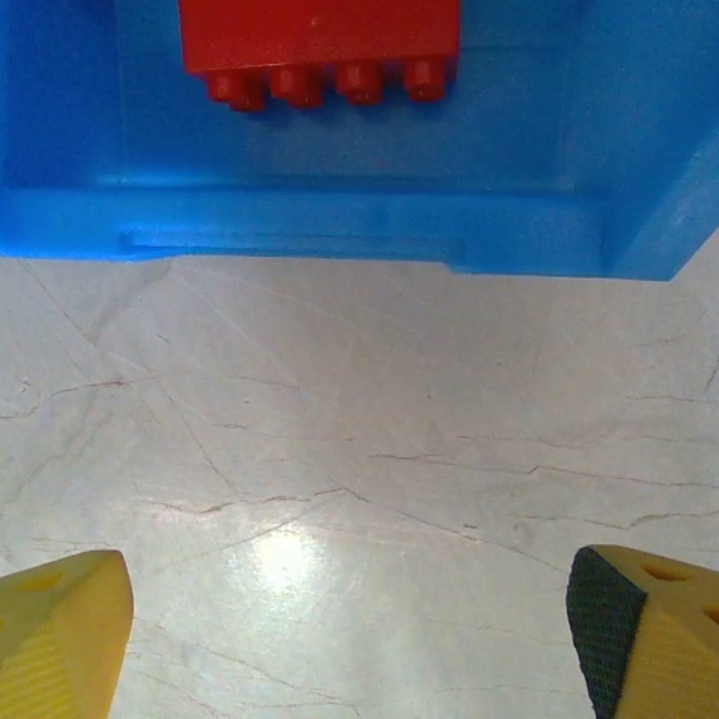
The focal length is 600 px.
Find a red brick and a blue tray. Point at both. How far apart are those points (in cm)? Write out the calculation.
Red brick: at (319, 32), depth: about 13.2 cm
Blue tray: at (319, 234), depth: about 12.2 cm
Offset in the image plane: about 4.7 cm
Depth offset = 13.2 - 12.2 = 1.0 cm
Straight-line distance = sqrt(offset in the image plane^2 + depth offset^2) = sqrt(4.7^2 + 1.0^2) = 4.8 cm
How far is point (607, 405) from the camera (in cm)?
17.5
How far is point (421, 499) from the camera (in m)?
0.192
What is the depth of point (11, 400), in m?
0.209
